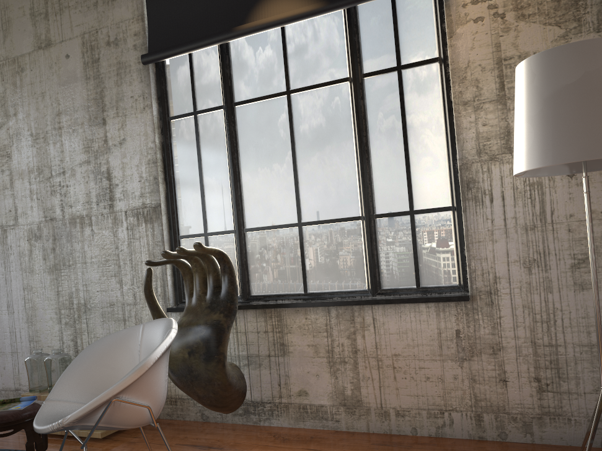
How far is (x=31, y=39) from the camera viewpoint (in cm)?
542

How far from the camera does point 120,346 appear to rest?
344cm

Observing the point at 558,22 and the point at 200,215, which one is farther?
the point at 200,215

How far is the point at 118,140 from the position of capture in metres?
4.96

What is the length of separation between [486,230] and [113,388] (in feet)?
8.06

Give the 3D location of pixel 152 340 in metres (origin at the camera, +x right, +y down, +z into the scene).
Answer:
(-0.91, 0.70, 3.34)

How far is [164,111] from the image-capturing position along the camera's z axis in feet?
15.9

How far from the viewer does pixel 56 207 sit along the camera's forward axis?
5290 mm

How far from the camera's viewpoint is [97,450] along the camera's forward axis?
161 inches

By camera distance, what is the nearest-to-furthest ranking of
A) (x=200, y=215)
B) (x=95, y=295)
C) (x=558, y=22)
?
(x=558, y=22), (x=200, y=215), (x=95, y=295)

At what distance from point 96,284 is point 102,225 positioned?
1.83ft

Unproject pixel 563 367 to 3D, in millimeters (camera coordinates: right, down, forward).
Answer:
(1647, 893, 3401)

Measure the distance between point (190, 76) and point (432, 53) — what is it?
6.77ft

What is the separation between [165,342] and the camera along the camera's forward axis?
289cm

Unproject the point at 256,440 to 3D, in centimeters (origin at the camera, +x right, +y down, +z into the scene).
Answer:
(-33, 159, 400)

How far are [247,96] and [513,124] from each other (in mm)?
2074

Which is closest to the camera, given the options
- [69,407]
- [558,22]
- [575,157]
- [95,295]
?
[575,157]

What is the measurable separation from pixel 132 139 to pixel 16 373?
9.01 ft

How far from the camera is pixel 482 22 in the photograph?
362 centimetres

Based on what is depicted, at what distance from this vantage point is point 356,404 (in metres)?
3.99

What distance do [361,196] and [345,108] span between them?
669 millimetres

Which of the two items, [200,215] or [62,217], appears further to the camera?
[62,217]

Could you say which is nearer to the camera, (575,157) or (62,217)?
(575,157)
